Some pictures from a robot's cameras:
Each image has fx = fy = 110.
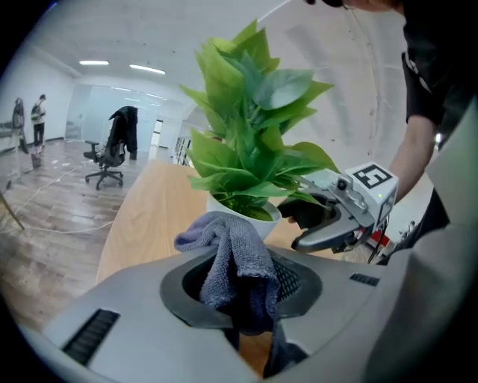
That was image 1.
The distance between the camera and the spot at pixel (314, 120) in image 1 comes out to 3.73 m.
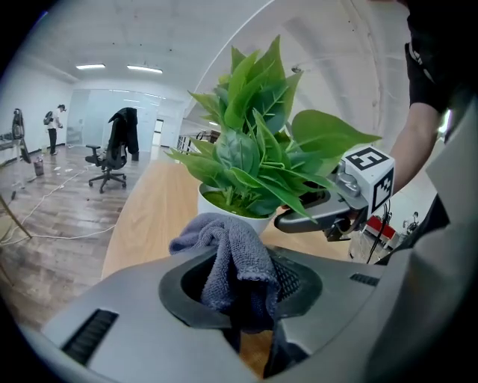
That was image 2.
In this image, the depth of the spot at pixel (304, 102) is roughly 3.21 m.
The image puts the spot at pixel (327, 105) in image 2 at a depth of 2.73 m.
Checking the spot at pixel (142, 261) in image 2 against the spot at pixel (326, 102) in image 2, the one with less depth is the spot at pixel (142, 261) in image 2.
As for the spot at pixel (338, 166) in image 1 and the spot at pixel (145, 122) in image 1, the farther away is the spot at pixel (338, 166) in image 1.
